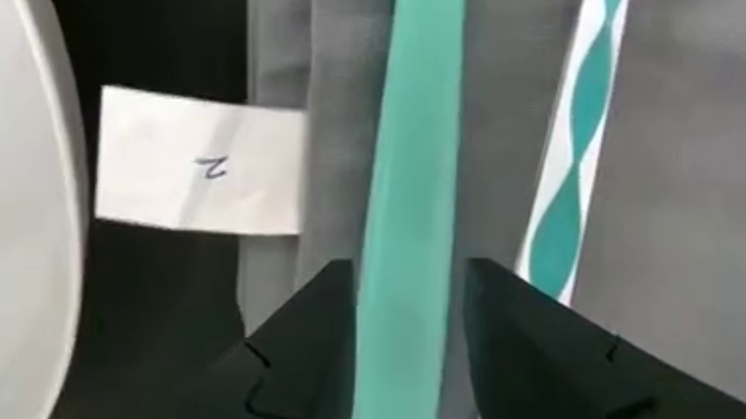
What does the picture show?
Two dark gripper fingers are over a grey surface with a teal strip and a wavy teal-and-white strip, beside a white paper label with a handwritten mark and the curved edge of a white object.
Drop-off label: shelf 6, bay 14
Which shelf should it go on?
Shelf 6
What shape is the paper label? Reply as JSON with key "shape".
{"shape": "rectangle"}
What's the forward offset of the white tag seen at (203,163) from the fingertips along the tool axis, in inches? A rough figure will do. Tell me briefly.
Approximately 1in.
